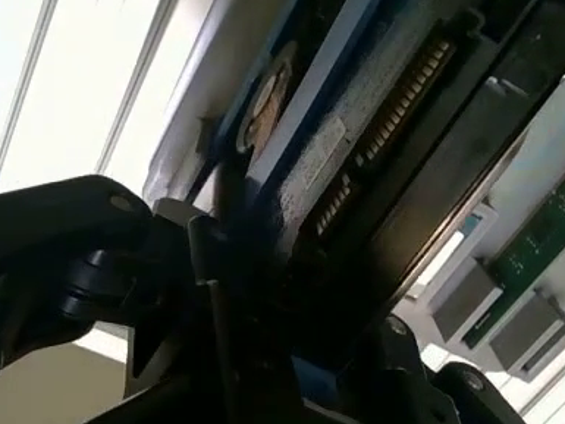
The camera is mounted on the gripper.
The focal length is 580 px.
In terms of distance to the camera, between point (558, 278) and point (511, 396) the larger belongs to point (511, 396).
In terms of distance to the camera, between point (347, 107) and point (79, 322) the larger belongs to point (347, 107).
In terms of distance to the camera, between point (300, 191) and point (154, 66) the larger belongs to point (154, 66).
Along the camera's viewing axis, point (533, 57) is 10 cm out.
Straight-line distance, point (300, 191) to point (347, 107): 2 cm.
The segment joining point (511, 396) and point (154, 66) has a length of 25 cm.
